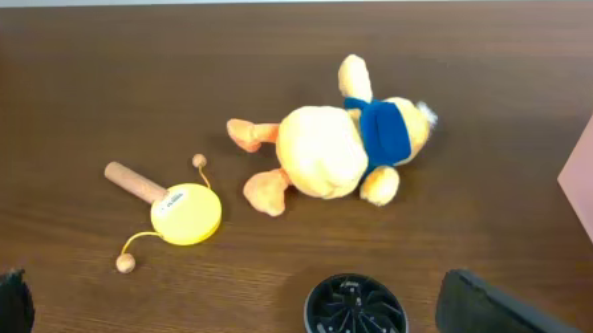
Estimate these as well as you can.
Which of the black ribbed wheel at pixel x=356, y=319 or the rattle at pixel x=187, y=203 leaves more empty space between itself and the top of the image? Format: JSON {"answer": "the black ribbed wheel"}
So that the arms' paths don't cross, which object should the right-hand arm in the image handle, the rattle at pixel x=187, y=203 or the black ribbed wheel at pixel x=356, y=319? Format: JSON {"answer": "the black ribbed wheel"}
If the gripper were lined up over the rattle at pixel x=187, y=203 but meant to reach the black ribbed wheel at pixel x=356, y=319, which way should it shift in the image, right or left? Format: JSON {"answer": "right"}
